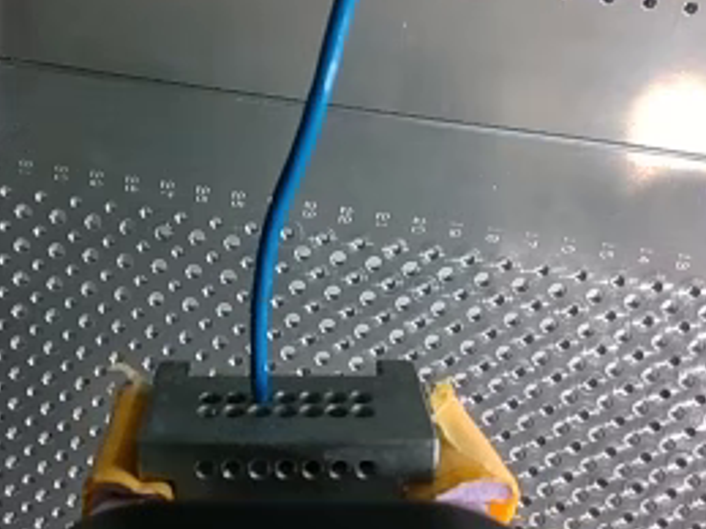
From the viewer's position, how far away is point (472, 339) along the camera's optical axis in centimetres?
47.0

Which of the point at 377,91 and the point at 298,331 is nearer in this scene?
the point at 377,91

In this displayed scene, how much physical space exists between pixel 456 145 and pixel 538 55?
59 mm

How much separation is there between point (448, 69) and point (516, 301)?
0.430 feet

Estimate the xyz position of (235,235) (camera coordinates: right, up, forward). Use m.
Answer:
(-0.065, 0.016, 0.455)

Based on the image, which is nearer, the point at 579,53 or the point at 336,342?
the point at 579,53

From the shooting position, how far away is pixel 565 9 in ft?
1.397

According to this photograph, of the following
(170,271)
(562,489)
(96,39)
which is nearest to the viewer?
(96,39)

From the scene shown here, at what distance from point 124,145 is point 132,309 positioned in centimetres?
9.4

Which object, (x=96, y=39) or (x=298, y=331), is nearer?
(x=96, y=39)

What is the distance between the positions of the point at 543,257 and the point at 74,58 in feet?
0.898

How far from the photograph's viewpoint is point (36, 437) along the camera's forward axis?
48.7 centimetres

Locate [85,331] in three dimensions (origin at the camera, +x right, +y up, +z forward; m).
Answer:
(-0.157, -0.039, 0.469)

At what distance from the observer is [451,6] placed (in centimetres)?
42.5

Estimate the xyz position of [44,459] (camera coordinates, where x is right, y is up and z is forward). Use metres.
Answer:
(-0.191, -0.121, 0.491)

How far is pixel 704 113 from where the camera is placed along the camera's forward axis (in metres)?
0.439

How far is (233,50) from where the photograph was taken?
430 millimetres

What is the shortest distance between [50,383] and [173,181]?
0.484ft

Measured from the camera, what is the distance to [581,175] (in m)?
0.447

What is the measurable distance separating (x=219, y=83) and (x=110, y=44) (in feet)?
0.200

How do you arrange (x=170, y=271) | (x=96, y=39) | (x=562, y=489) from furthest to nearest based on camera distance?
(x=562, y=489) → (x=170, y=271) → (x=96, y=39)

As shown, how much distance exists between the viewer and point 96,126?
1.445ft

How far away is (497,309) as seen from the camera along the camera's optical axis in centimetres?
46.6
